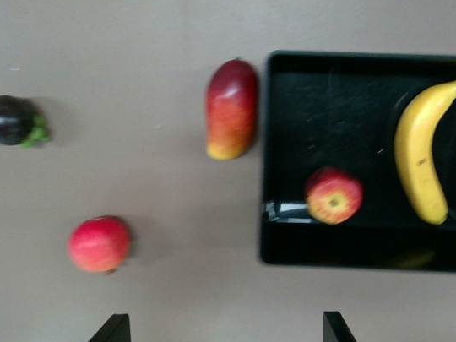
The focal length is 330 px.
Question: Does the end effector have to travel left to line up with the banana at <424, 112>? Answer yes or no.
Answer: No.

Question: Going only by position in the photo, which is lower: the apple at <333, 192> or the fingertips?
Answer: The fingertips.

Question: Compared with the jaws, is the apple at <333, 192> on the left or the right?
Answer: Right.

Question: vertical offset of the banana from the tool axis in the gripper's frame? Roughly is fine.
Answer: 6 inches up.

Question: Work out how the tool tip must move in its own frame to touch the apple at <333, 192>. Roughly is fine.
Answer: 4 inches right, 2 inches up, 9 inches forward.

